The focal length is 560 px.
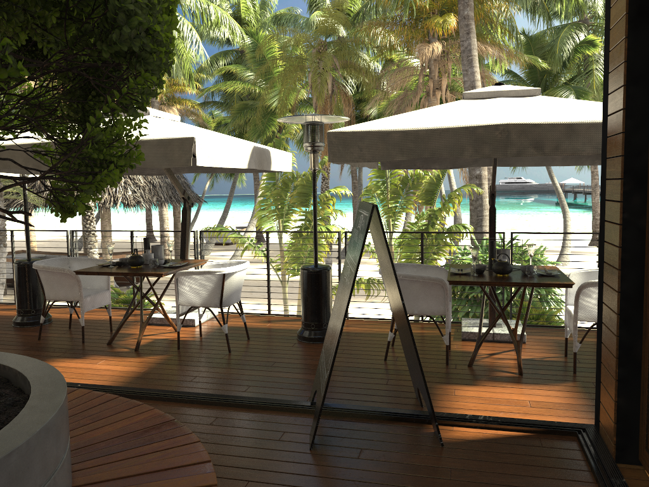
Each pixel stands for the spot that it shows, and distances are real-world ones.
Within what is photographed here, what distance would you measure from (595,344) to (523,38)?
30.5 m

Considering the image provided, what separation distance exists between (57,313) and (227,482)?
485 centimetres

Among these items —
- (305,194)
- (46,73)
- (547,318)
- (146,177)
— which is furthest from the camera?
(146,177)

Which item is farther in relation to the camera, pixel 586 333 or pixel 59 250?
pixel 59 250

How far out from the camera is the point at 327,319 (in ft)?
17.8

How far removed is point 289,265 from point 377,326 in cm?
517

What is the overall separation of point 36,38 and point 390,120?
110 inches

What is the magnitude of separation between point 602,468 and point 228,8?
34584 millimetres

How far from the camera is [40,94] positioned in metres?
2.51

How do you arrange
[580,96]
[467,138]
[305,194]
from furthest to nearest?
[580,96]
[305,194]
[467,138]

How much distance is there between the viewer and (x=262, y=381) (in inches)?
171

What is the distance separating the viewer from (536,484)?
2801 mm

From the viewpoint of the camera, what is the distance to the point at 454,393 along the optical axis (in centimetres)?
403

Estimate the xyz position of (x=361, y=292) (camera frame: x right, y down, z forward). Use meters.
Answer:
(1.24, 1.98, 18.79)

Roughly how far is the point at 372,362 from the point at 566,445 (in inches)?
72.4

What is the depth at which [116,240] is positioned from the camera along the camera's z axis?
1586 inches

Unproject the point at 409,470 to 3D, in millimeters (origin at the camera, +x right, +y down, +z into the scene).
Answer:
(450, 1251, 2963)

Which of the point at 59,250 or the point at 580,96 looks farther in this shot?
the point at 59,250

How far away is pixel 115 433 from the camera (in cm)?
226

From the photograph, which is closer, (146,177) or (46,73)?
(46,73)

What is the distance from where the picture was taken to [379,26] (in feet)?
61.8

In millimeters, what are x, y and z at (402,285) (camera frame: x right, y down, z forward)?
(649, 433, 4662)

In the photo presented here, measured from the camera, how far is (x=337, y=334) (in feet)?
10.6
